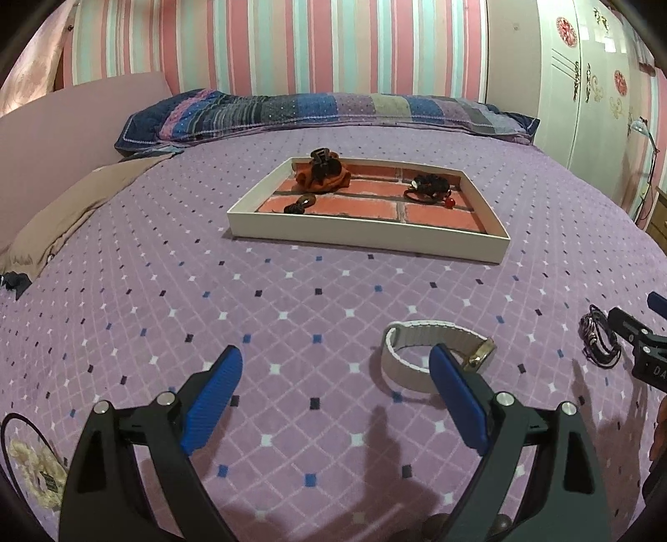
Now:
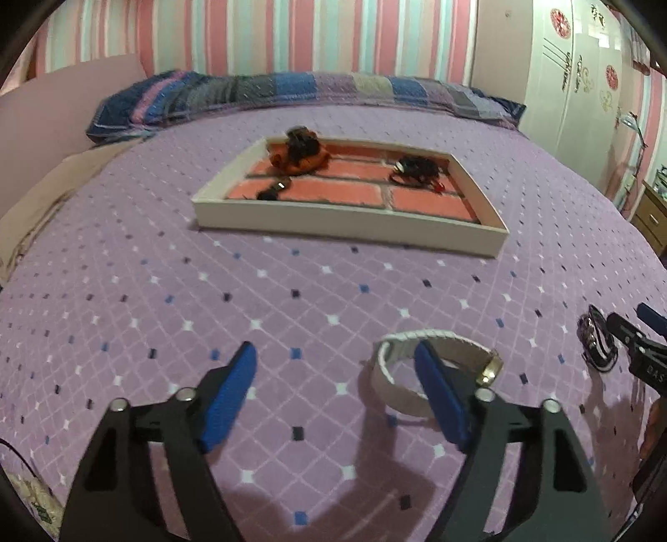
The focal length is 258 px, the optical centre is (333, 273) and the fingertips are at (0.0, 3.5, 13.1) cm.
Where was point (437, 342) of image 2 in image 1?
[438, 331]
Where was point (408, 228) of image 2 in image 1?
[419, 238]
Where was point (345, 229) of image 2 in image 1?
[363, 239]
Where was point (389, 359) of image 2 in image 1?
[397, 345]
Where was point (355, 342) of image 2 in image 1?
[368, 331]
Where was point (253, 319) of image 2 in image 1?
[281, 311]
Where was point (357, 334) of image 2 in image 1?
[370, 325]
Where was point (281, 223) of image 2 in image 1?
[306, 234]
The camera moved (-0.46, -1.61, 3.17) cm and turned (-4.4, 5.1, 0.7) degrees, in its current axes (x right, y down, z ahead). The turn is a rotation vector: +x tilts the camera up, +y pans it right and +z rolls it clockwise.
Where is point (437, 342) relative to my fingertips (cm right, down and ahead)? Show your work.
Match in image 1: (438, 331)
Lens distortion: small
With the camera's turn undone = (438, 331) rotated by (4.4, -5.1, -0.7) degrees = (411, 308)
Disparity in y = 308 - 342 = -34 px
Pixels from centre = 308 - 273 = 35 px
Depth = (focal length × move down - pixels from centre × move ahead) / disparity = (258 × (-1.61) - 35 × 3.17) / (-34) = (-415.38 - 110.95) / (-34) = -526.33 / (-34) = 15.5 cm
Right of the camera ≈ 6.8 cm
Down from the camera ≈ 4.6 cm
Offset = (right, down, depth) - fingertips = (6.8, 4.6, 15.5) - (0.0, 3.5, 13.1) = (6.8, 1.1, 2.4) cm
If I closed now, would that point be between the fingertips? no
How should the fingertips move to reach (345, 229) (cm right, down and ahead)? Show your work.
Match in image 1: (363, 239)
Lens distortion: small
With the camera's turn undone = (363, 239) rotated by (4.4, -5.1, -0.7) degrees = (340, 219)
Disparity in y = 219 - 229 = -10 px
Pixels from centre = 219 - 273 = -54 px
Depth = (focal length × move down - pixels from centre × move ahead) / disparity = (258 × (-1.61) - (-54) × 3.17) / (-10) = (-415.38 - (-171.18)) / (-10) = -244.2 / (-10) = 24.4 cm
Right of the camera = (x - centre x) × depth / focal length = (345 - 333) × 24.4 / 258 = 1.1 cm
Down from the camera = (y - centre y) × depth / focal length = (229 - 273) × 24.4 / 258 = -4.2 cm
Offset = (right, down, depth) - fingertips = (1.1, -4.2, 24.4) - (0.0, 3.5, 13.1) = (1.1, -7.7, 11.3) cm
If I closed now, would that point be between the fingertips? no
